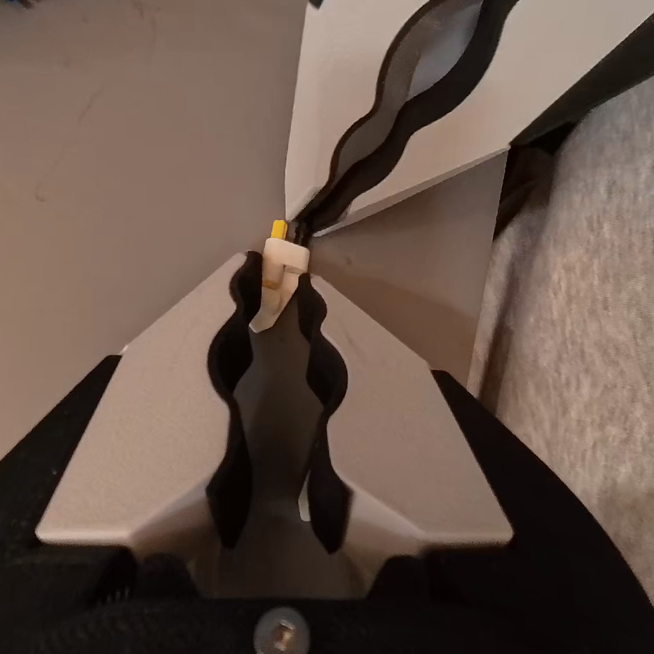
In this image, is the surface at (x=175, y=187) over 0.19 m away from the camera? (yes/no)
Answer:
No.
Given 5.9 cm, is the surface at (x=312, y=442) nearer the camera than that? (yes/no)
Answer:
No.
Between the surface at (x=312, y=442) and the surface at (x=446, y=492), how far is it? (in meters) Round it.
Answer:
Straight line: 0.08 m.
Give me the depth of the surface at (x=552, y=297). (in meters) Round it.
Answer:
Approximately 0.17 m.
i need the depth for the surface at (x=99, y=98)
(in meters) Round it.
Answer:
Somewhere near 0.14 m.
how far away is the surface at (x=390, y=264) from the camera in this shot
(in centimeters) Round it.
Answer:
Depth: 17 cm.
